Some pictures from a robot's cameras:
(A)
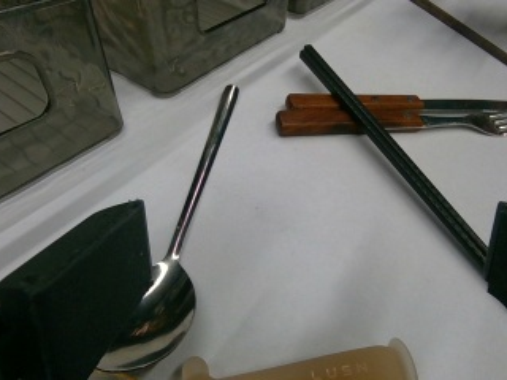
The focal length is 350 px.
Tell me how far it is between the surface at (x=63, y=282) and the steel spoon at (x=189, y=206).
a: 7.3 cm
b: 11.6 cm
b
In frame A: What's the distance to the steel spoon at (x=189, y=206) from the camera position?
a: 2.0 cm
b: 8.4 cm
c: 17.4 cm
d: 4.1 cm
c
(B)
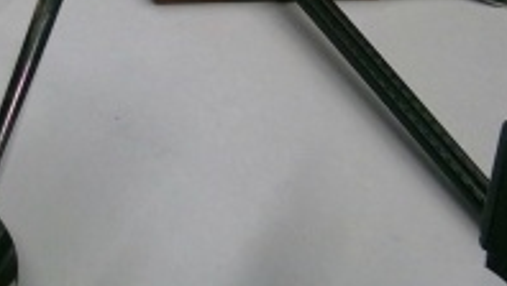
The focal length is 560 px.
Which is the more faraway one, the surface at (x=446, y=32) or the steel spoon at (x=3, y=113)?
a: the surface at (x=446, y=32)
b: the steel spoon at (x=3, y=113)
a
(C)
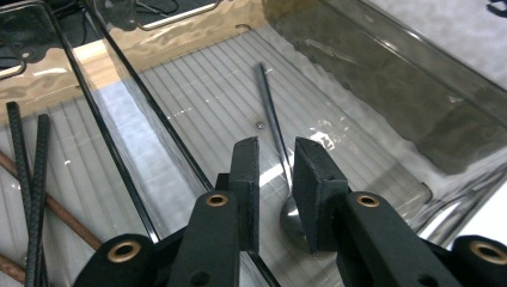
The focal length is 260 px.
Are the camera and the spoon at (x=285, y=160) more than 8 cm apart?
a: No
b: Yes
b
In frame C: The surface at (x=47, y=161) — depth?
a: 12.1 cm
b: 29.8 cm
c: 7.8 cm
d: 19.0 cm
d
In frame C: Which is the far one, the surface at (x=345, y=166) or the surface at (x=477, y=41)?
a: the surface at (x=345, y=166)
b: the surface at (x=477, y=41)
b
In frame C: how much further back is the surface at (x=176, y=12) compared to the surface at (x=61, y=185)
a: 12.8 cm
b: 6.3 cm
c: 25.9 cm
b
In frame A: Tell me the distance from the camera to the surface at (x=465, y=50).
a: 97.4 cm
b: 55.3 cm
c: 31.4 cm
c
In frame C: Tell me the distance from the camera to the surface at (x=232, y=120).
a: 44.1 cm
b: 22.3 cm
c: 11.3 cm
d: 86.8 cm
b
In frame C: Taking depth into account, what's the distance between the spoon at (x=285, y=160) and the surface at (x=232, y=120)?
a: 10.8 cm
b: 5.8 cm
b
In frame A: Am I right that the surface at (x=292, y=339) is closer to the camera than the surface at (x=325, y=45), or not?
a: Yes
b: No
a
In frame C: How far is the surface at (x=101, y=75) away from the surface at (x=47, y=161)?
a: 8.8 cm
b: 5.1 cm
a
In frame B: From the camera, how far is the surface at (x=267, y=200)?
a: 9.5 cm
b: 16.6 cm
b
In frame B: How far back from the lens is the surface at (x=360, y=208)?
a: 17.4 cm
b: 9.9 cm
a
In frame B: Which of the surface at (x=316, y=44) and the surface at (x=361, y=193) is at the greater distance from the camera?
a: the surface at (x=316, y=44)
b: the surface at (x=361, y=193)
a
